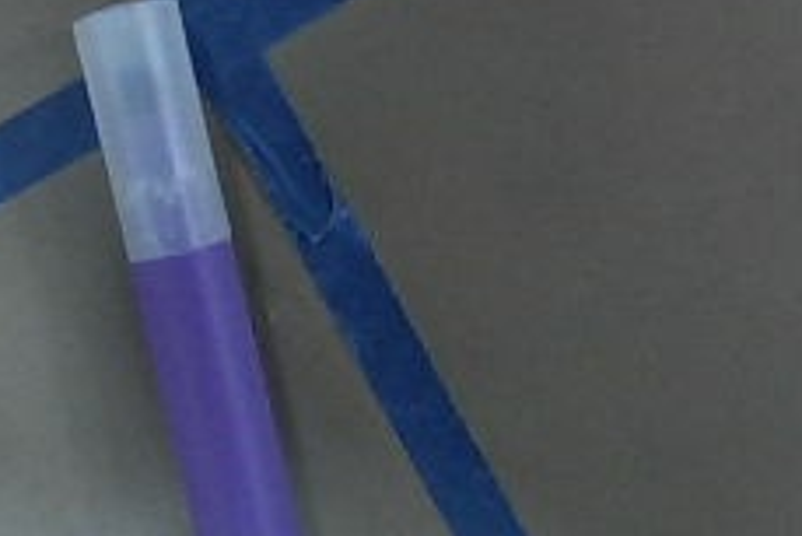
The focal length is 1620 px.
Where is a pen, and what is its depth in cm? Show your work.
Pixel: (138, 68)
Endpoints: (181, 454), (273, 433)
Size in pixels = √((273 - 181)² + (454 - 433)²) = 94 px
True size ≈ 1.4 cm
Distance = focal length · true size / size in pixels = 1620 · 1.4 / 94 = 24.1 cm
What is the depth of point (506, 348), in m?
0.244
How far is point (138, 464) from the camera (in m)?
0.247
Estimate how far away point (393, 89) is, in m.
0.239
